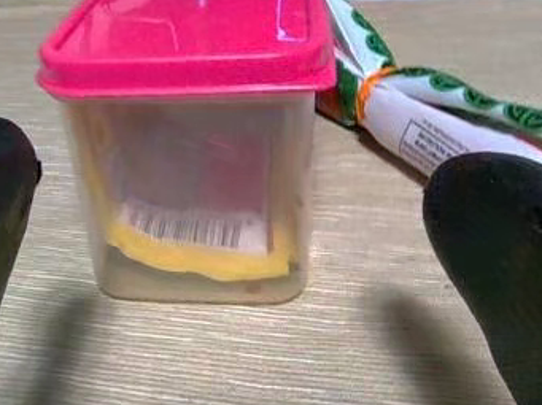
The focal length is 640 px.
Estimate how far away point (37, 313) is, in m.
0.15
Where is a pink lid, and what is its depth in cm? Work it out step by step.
Position in the image: (243, 30)
Edge pixels: (50, 34), (328, 20)
Apparent span = √((328 − 50)² + (34 − 20)²) = 278 px
Real span ≈ 6.2 cm
Distance from the camera = focal length × real span / apparent span = 640 × 6.2 / 278 = 14.3 cm
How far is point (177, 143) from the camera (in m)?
0.14
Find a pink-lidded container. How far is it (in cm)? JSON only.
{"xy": [188, 67], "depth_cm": 12.8}
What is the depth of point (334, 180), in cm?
19.5
